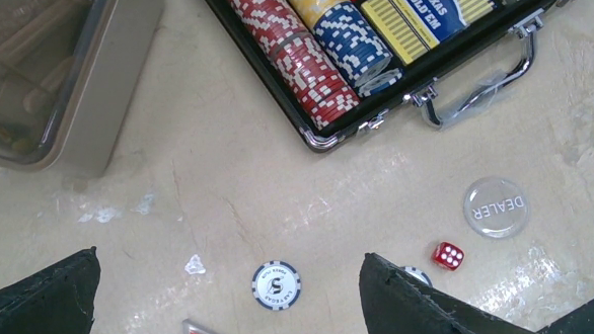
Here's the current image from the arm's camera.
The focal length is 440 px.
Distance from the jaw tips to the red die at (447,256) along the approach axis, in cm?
Approximately 11 cm.
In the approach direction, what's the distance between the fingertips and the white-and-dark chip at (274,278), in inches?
Around 4 in to go.
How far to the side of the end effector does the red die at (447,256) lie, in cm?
Around 16 cm to the right.
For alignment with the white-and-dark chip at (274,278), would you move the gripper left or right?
Right, judging by the image.
